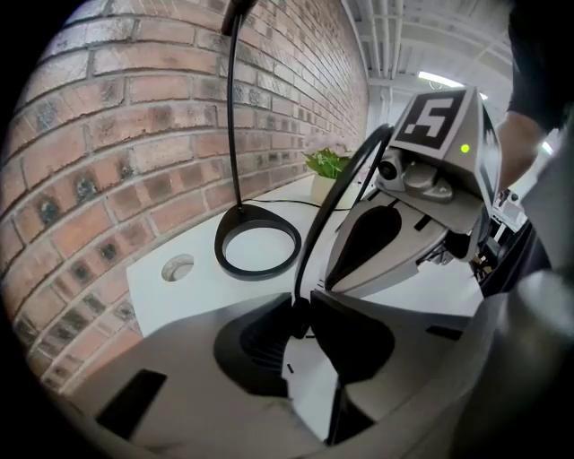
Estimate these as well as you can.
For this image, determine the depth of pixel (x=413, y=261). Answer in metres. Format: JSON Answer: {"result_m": 0.069}
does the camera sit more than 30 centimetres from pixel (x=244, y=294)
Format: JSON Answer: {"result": false}
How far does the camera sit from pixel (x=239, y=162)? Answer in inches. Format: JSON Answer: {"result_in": 12.4}
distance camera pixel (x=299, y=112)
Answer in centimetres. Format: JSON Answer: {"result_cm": 44.8}
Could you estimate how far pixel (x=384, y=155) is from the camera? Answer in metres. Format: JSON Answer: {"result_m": 0.092}
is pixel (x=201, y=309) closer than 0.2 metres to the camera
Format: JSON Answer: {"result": true}
